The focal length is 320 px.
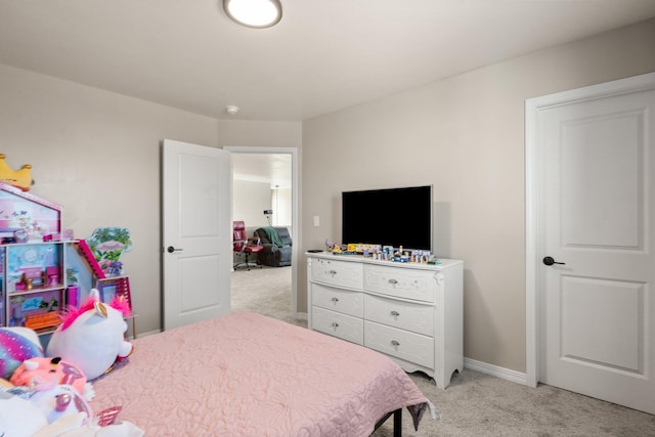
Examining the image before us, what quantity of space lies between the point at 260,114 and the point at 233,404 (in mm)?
3193

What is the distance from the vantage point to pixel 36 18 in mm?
1943

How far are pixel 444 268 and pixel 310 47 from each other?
1830 millimetres

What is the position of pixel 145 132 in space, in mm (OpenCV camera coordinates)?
(-1880, -890, 3330)

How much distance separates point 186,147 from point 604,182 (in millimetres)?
3612

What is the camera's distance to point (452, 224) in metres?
2.72

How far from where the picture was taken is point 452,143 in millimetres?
2721

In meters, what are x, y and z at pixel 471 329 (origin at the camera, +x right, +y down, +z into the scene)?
(1.17, 0.90, 2.62)

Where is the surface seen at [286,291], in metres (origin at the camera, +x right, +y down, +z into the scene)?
(-0.69, 1.22, 5.39)

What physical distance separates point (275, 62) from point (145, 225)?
212 centimetres

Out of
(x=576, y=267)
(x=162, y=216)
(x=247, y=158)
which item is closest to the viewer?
(x=576, y=267)

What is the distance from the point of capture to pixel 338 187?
11.8ft

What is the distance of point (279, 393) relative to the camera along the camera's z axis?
121 centimetres

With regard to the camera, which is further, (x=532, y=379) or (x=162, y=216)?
(x=162, y=216)

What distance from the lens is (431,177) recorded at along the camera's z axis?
2.85 metres

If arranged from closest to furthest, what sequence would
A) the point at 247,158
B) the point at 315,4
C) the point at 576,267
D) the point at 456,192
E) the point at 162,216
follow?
the point at 315,4 → the point at 576,267 → the point at 456,192 → the point at 162,216 → the point at 247,158

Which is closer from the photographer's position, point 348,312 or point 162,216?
point 348,312

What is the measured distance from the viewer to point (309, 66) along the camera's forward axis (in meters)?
2.55

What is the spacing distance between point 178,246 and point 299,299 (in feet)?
4.94

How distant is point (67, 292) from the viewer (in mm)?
2711

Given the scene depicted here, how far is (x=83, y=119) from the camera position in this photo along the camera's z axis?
2918 mm

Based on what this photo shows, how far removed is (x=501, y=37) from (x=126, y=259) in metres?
3.68

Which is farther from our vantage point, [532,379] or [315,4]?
[532,379]
